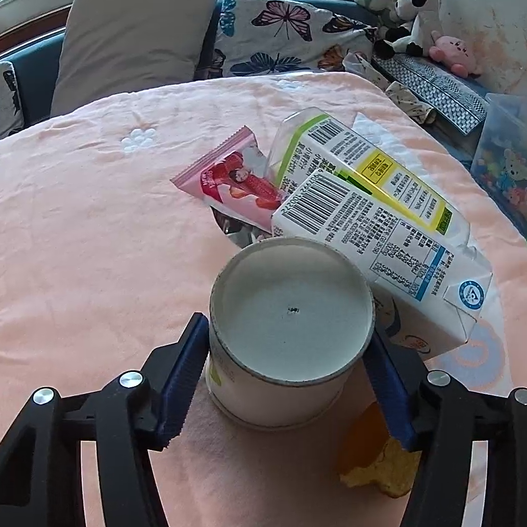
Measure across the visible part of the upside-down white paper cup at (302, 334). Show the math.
Real size ≈ 4.9 cm
Edges: (208, 329), (371, 339)
Apparent size = √((371 - 208)² + (339 - 329)²) = 163 px
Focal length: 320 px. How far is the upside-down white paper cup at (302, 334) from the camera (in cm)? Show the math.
Distance = focal length · real size / apparent size = 320 · 4.9 / 163 = 9.6 cm
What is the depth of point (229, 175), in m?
0.222
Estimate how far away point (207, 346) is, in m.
0.108
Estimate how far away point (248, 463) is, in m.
0.127
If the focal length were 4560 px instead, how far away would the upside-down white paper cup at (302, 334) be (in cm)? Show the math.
Distance = focal length · real size / apparent size = 4560 · 4.9 / 163 = 137.1 cm
